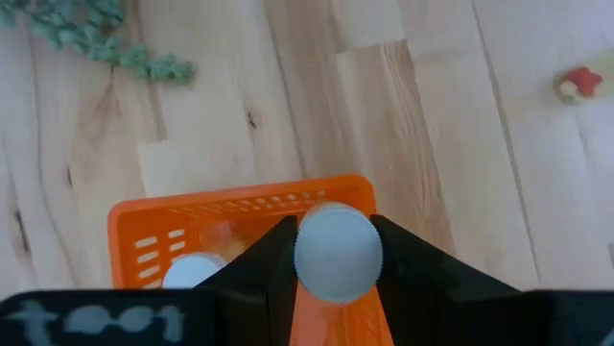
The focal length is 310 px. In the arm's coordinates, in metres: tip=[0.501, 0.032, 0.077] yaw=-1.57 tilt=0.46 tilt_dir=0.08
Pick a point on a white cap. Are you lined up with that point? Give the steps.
White cap: pixel (338, 252)
Where the gripper would land: (337, 230)
Gap right in the picture ≈ -0.001 m
Gap up in the picture ≈ -0.005 m
Picture right, in the arm's axes = (cos(yaw), sin(yaw)) = (cos(-1.57), sin(-1.57)) = (0.001, -1.000)
Picture up, in the arm's axes = (-sin(yaw), cos(yaw)) = (1.000, 0.001)
Move = gap right × picture right + gap up × picture up = -0.001 × (0.001, -1.000) + (-0.005) × (1.000, 0.001) = (-0.005, 0.001) m
New position = tip + move = (0.501, 0.032) + (-0.005, 0.001) = (0.496, 0.033) m
Length of the move = √((-0.005)² + 0.001²) = 0.005 m
Lined up (within 0.02 m)? 0.005 < 0.02, so yes
